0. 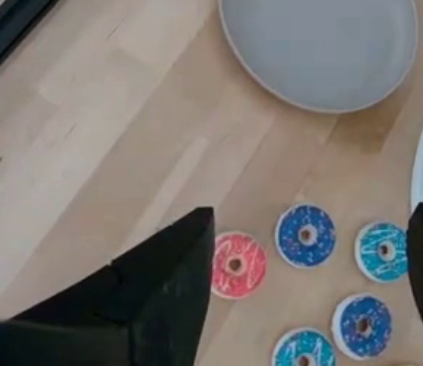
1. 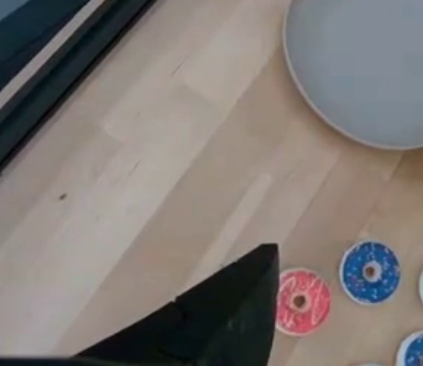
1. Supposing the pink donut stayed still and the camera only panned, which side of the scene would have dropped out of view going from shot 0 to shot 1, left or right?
right
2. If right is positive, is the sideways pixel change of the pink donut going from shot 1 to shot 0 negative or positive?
negative
